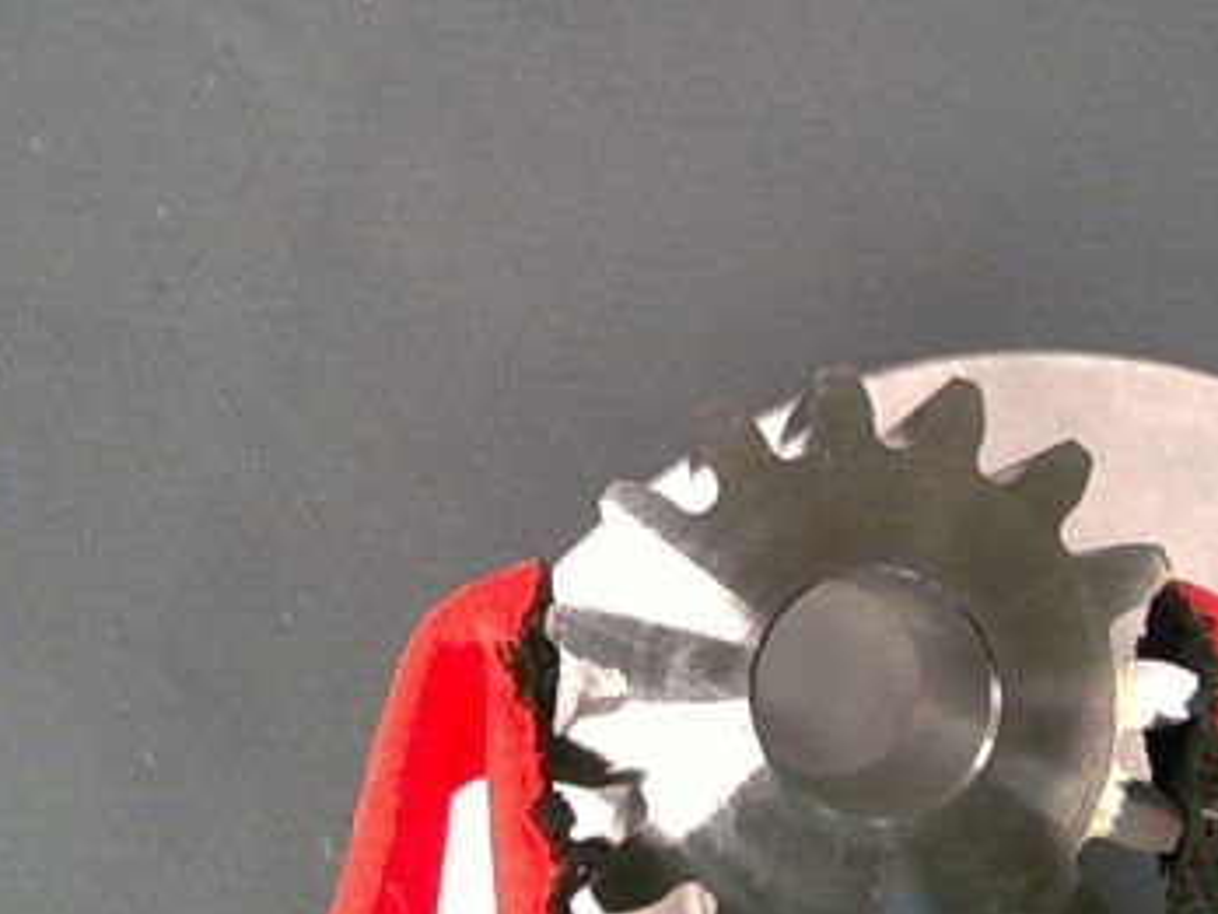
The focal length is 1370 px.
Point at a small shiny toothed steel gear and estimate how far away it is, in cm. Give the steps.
Position in the image: (733, 688)
Opposite edges: (602, 774), (1128, 656)
Apparent size = √((1128 − 602)² + (774 − 656)²) = 539 px
Physical size ≈ 3.4 cm
Depth = focal length × physical size / apparent size = 1370 × 3.4 / 539 = 8.6 cm
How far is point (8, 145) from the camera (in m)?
0.148
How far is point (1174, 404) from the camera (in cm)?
14.0
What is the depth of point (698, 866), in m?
0.081
